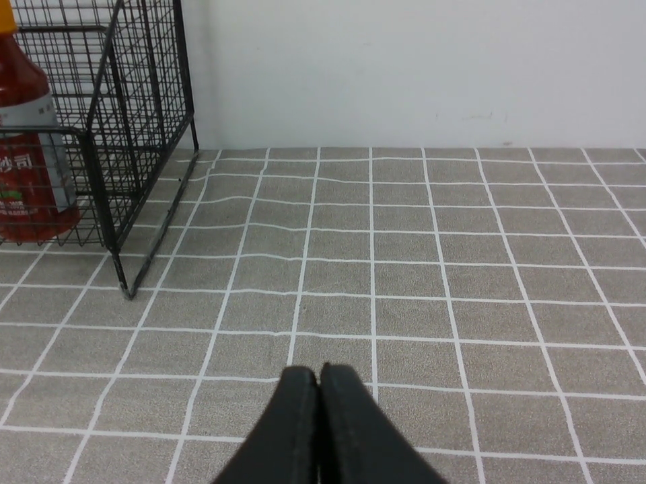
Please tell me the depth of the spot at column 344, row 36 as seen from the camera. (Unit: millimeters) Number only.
538
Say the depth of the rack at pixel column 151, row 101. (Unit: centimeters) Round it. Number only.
50
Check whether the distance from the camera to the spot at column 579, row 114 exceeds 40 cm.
Yes.
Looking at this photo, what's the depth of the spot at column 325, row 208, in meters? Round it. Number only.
0.51
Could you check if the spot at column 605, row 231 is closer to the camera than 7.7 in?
No.
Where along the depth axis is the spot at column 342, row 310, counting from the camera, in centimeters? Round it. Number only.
40
